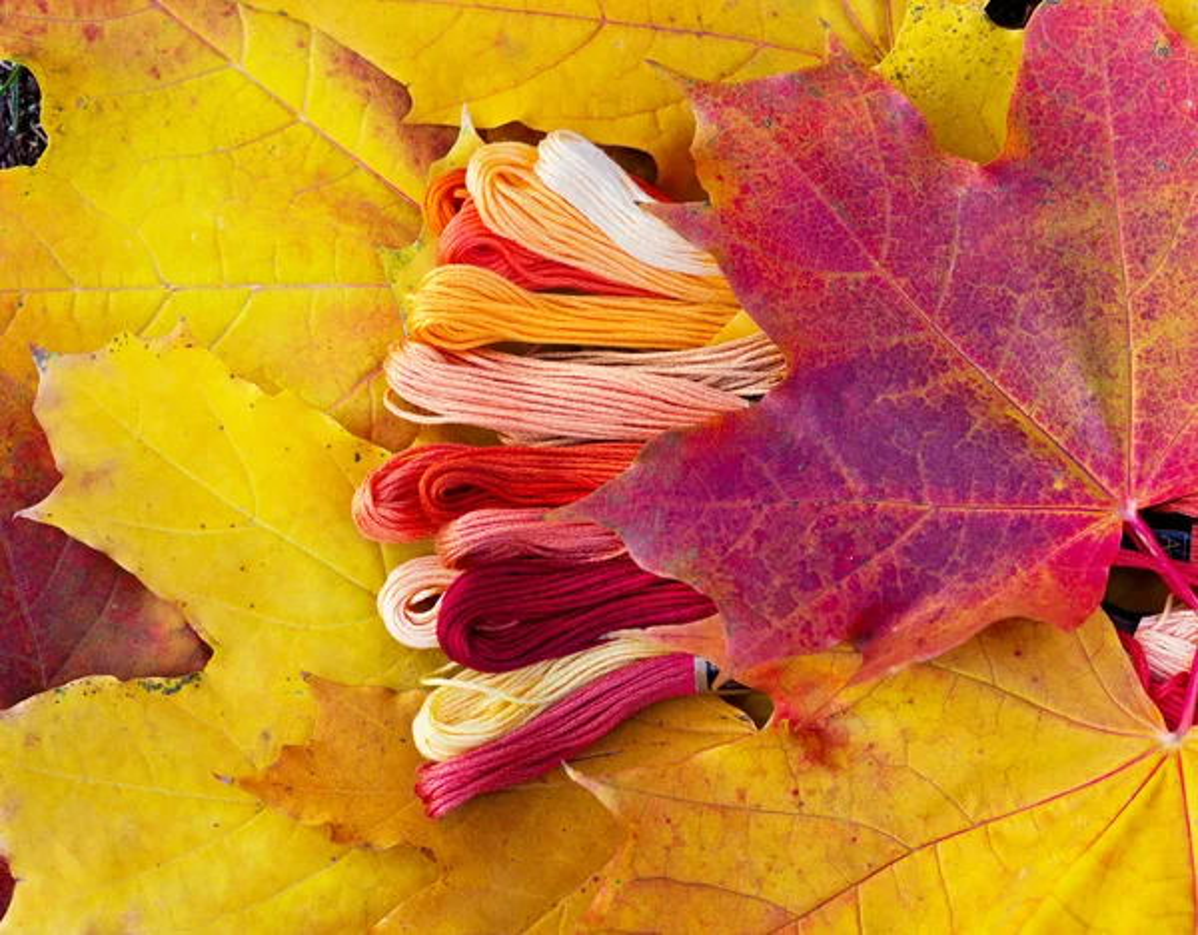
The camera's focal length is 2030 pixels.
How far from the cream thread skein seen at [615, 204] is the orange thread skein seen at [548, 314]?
2.4 centimeters.
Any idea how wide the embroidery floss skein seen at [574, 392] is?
1.6 centimeters.
